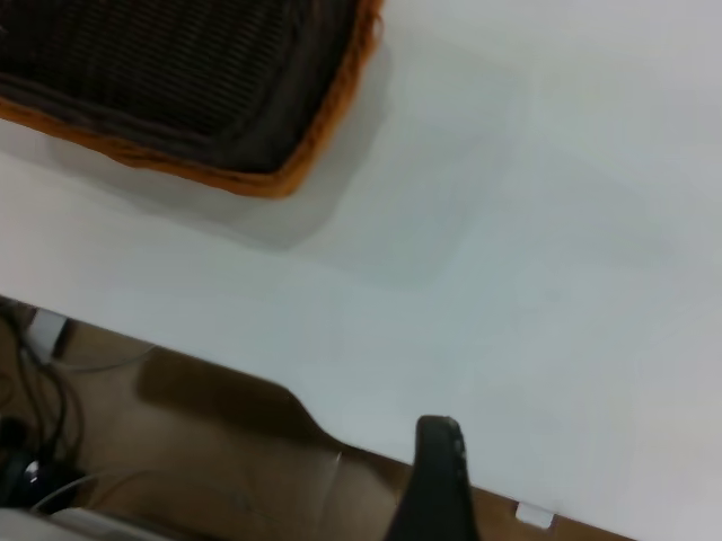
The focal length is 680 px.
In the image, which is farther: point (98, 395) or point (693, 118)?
point (98, 395)

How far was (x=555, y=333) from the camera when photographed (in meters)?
0.485

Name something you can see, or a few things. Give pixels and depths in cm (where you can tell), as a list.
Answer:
- baskets [193, 79]
- floor [108, 419]: 124.5 cm

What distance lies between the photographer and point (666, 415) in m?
0.464

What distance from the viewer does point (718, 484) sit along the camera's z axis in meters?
0.451

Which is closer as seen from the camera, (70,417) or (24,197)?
(24,197)

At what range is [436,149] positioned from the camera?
528mm

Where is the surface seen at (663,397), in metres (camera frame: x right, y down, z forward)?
(0.208, 0.082, 0.467)

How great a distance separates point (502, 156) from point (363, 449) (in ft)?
1.453

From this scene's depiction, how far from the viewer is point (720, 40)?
53.1 cm

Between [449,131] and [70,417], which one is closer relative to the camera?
[449,131]

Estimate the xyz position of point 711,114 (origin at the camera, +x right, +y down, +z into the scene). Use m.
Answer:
(0.266, -0.121, 0.516)

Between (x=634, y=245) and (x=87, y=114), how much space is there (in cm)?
38.6

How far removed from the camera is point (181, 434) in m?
1.223

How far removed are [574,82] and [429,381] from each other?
257mm

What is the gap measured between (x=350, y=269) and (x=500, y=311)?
0.113m

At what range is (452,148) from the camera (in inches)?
20.75

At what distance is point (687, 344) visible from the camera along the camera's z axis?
475 mm
